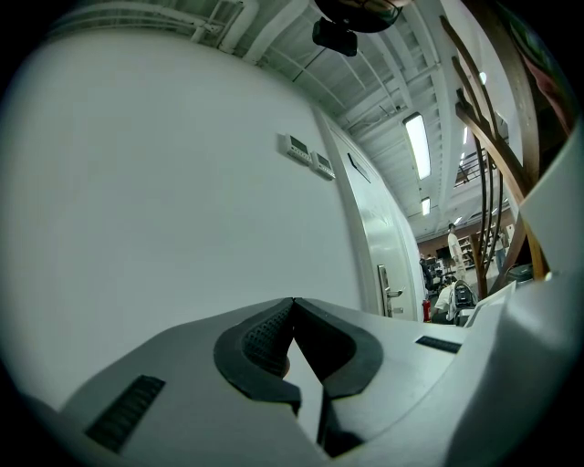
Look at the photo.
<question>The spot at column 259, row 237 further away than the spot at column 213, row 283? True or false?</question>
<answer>True</answer>
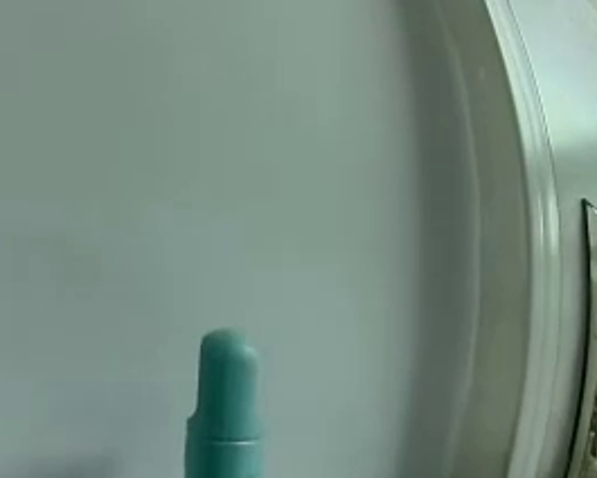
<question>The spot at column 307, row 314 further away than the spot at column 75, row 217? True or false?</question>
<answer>True</answer>
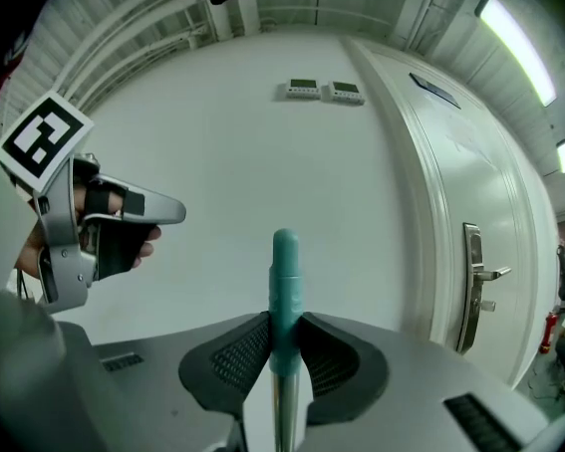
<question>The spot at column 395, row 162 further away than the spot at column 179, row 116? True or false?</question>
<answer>False</answer>
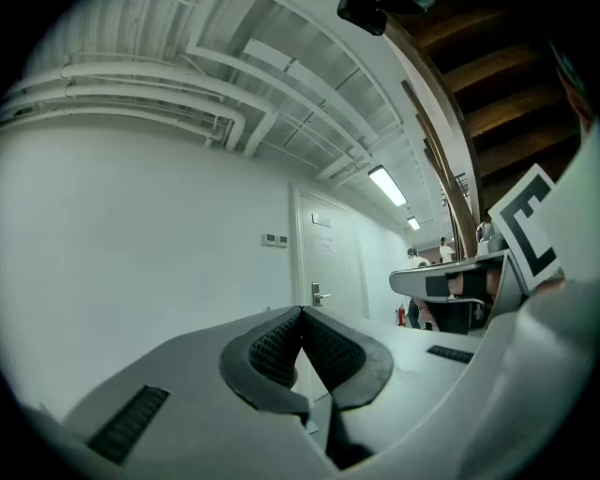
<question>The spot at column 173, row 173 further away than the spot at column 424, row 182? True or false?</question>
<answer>False</answer>
